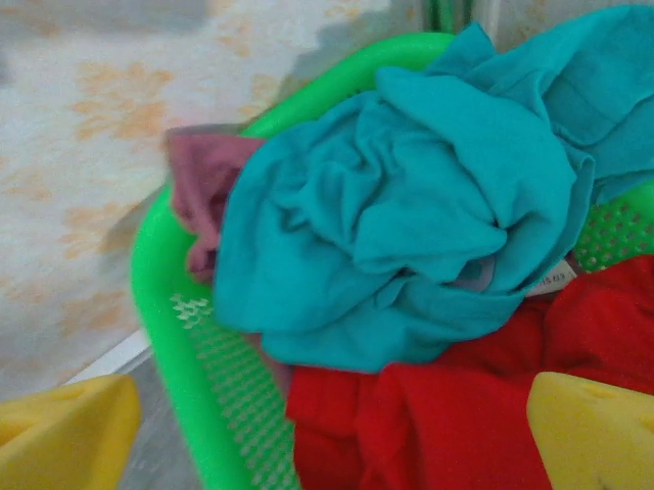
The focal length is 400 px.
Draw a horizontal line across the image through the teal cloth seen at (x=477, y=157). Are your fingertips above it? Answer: no
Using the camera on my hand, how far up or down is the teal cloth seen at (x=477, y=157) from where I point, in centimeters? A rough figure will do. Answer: up 3 cm
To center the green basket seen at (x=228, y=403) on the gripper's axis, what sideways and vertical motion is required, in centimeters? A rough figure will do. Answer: left 6 cm, down 10 cm
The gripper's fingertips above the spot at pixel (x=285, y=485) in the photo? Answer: yes
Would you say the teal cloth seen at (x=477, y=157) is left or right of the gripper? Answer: right
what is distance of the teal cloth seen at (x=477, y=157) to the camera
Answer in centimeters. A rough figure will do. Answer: 18 cm
